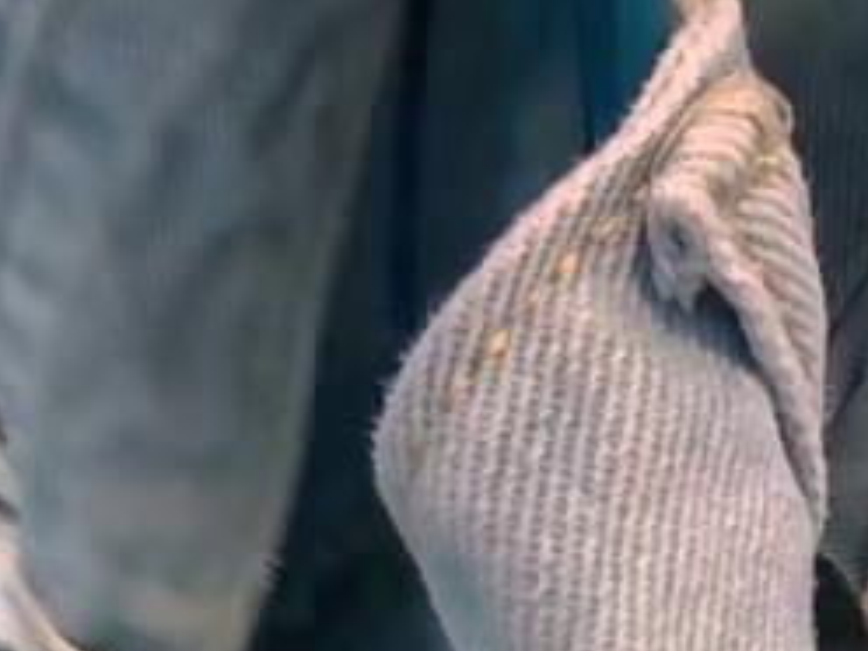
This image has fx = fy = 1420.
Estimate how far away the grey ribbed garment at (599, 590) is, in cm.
6.8
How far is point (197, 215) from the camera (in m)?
0.14
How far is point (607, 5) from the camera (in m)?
0.09
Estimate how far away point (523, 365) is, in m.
0.07
